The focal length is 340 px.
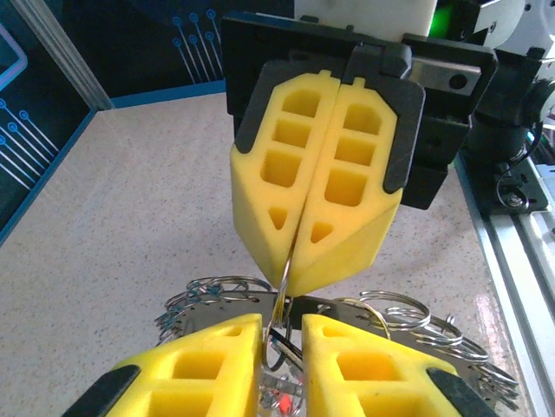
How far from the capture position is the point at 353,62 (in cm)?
10.8

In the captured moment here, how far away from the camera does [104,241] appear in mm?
502

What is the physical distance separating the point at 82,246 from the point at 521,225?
0.585 m

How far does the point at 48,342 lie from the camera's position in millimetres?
414

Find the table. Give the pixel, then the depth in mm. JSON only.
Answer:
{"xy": [130, 216], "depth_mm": 525}

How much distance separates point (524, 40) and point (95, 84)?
32.25 inches

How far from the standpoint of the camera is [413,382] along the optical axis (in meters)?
0.059

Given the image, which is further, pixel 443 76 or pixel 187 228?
pixel 187 228

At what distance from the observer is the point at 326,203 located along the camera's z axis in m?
0.090

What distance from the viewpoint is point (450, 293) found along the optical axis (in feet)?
1.132

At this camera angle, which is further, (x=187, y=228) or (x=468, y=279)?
(x=187, y=228)

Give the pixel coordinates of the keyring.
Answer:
(278, 306)

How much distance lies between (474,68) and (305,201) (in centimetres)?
8.6

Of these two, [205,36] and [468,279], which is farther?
[205,36]

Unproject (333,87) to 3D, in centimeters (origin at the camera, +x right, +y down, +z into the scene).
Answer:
(1.8, -3.8, 10.5)

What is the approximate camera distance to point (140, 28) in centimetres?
68.2

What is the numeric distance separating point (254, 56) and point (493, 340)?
330 mm

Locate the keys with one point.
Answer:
(473,362)

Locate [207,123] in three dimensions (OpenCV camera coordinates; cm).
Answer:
(-13.3, -16.0, 64.2)

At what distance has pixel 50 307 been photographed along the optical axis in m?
0.448
